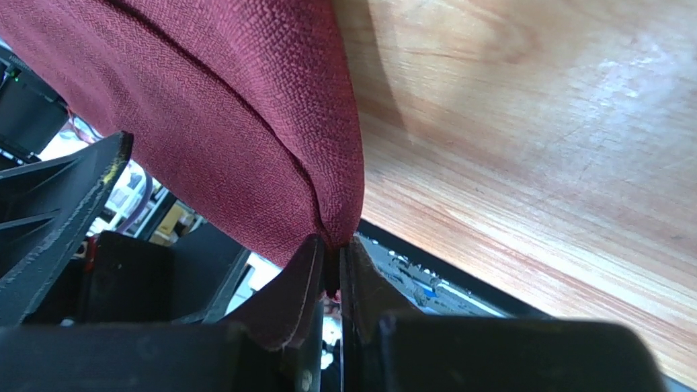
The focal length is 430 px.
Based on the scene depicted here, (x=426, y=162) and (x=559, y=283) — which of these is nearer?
(x=426, y=162)

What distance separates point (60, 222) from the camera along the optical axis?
150 mm

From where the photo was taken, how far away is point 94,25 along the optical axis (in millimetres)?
143

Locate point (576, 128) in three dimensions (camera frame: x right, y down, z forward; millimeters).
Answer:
(42, -12, 80)

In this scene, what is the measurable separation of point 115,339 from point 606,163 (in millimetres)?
87

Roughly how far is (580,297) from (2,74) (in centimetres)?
48.3

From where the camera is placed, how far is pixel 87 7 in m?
0.134

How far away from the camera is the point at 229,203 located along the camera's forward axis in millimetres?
174

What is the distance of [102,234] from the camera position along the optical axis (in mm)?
216

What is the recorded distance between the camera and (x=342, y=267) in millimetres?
107

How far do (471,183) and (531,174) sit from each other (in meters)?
0.024

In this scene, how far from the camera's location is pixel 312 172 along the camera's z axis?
0.132 m

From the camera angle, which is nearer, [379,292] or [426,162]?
[379,292]

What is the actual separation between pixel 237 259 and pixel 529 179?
145mm

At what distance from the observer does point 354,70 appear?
0.102m

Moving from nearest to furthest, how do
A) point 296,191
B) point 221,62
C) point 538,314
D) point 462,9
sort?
point 462,9 < point 221,62 < point 296,191 < point 538,314

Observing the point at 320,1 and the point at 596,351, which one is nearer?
the point at 596,351

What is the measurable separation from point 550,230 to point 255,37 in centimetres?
9.5

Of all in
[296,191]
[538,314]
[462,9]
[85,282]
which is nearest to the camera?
[462,9]

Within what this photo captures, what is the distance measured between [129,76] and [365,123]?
9.8 centimetres

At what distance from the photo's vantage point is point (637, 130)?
7.3 centimetres

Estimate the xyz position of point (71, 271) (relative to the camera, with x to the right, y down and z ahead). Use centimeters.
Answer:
(-13.5, 3.7, 20.6)

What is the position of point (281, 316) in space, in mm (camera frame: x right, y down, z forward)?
(-12, 21, 76)
